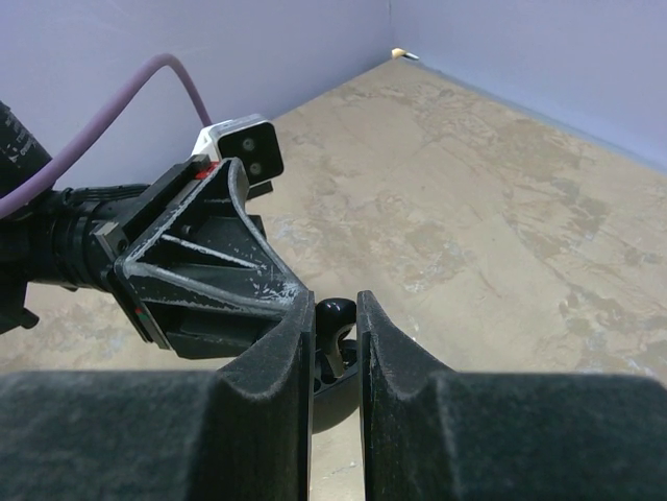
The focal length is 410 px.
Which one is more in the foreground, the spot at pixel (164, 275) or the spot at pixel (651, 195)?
the spot at pixel (164, 275)
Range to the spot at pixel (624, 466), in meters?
0.03 m
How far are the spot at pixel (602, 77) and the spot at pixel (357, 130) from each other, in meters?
0.30 m
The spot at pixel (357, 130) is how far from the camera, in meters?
0.57 m
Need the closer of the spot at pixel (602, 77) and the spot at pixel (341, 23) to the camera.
the spot at pixel (602, 77)
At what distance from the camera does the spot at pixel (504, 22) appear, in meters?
0.52 m
